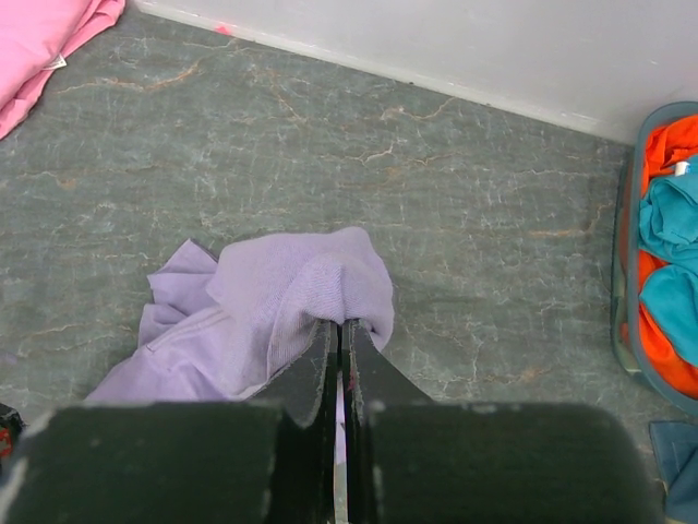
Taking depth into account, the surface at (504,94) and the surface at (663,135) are 190mm apart.
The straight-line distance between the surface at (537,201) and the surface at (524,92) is 146mm.
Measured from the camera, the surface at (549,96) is 545mm away.
